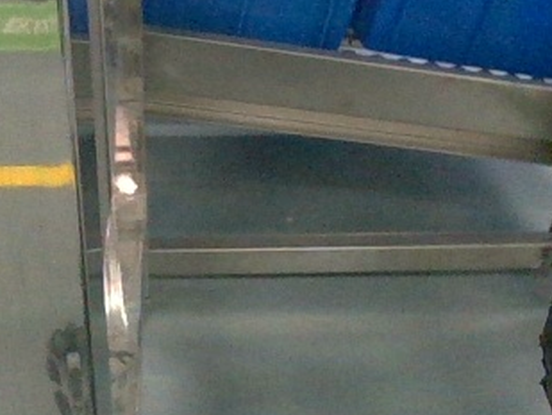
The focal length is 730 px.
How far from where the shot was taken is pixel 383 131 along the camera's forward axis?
89.9 cm

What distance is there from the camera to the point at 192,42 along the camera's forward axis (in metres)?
0.790

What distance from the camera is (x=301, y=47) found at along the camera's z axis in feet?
2.750

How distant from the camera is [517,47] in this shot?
935mm

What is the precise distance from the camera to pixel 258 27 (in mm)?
854

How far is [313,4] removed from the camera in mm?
846

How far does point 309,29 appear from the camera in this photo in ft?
2.833

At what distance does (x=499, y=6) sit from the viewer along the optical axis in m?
0.892

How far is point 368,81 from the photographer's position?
2.802ft
